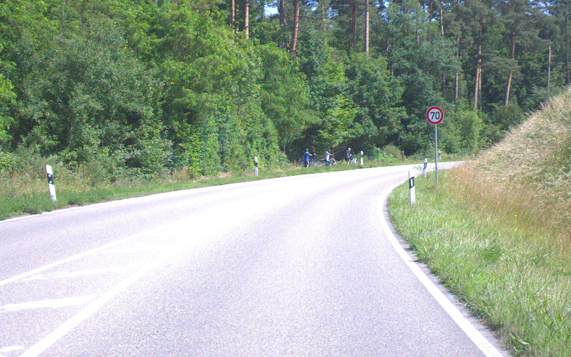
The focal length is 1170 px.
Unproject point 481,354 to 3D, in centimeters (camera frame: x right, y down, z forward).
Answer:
(148, 132, 881)

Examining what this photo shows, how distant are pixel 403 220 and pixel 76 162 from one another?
24.1 m

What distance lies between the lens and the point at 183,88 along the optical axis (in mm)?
54556

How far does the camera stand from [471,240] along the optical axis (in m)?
17.2

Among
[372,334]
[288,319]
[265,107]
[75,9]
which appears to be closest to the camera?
[372,334]

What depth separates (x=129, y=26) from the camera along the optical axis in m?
48.8

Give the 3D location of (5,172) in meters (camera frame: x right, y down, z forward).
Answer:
(-9.20, -0.19, 38.48)

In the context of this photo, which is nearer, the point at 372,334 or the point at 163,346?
the point at 163,346

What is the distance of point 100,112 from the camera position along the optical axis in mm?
48617

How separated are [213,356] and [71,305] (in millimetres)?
3150

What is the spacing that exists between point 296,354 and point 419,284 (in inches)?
188

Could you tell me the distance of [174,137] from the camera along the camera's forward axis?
177 feet

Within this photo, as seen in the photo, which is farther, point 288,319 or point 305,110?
point 305,110

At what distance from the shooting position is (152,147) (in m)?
50.5

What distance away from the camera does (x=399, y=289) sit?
42.3 feet

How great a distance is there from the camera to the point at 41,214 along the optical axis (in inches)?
983

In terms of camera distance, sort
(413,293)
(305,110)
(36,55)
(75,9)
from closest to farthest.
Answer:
1. (413,293)
2. (36,55)
3. (75,9)
4. (305,110)

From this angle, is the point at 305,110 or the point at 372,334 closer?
the point at 372,334

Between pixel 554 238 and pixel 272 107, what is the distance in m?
59.1

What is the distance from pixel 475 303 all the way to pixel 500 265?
8.56 ft

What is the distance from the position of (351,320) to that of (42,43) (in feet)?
125

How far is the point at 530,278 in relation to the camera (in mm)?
12564

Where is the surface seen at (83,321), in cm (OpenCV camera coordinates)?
(-177, 124, 1028)
